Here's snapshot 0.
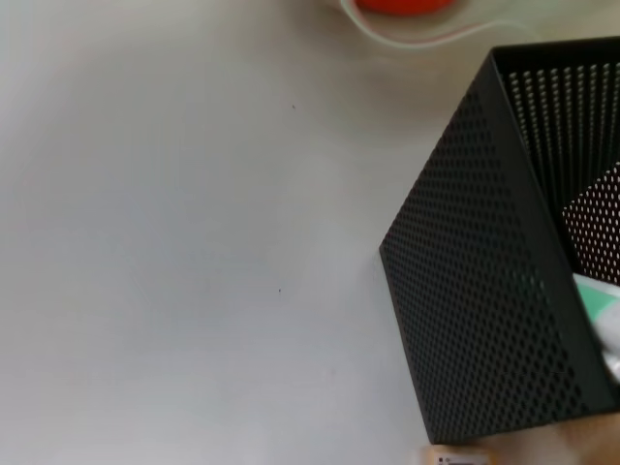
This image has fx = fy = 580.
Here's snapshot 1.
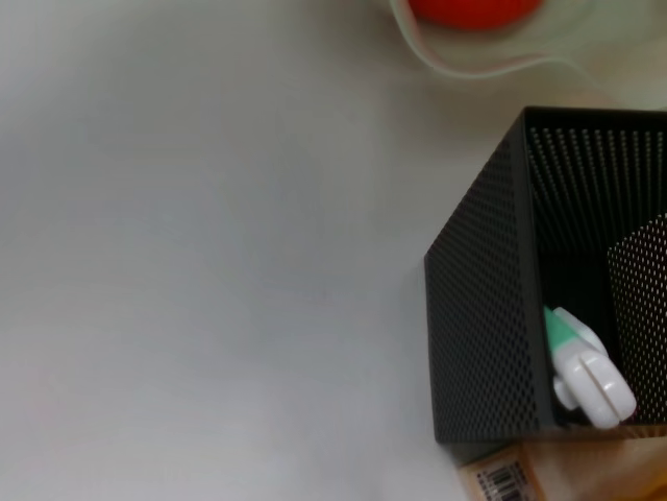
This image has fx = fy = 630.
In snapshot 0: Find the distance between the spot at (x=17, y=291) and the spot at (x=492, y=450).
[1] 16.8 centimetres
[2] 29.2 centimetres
[1] 16.8 centimetres

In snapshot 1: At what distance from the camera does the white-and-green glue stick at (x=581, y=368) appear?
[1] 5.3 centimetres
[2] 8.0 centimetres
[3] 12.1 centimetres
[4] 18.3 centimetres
[3] 12.1 centimetres

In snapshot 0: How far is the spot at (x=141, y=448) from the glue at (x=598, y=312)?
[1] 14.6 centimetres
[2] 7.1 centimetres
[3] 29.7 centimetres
[1] 14.6 centimetres

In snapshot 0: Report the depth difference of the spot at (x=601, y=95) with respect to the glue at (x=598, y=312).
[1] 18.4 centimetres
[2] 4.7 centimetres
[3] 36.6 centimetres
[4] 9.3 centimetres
[2] 4.7 centimetres

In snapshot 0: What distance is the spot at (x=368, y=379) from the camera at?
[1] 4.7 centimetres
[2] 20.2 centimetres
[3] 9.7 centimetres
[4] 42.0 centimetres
[2] 20.2 centimetres

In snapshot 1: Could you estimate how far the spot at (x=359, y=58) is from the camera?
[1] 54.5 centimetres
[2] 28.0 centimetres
[2] 28.0 centimetres

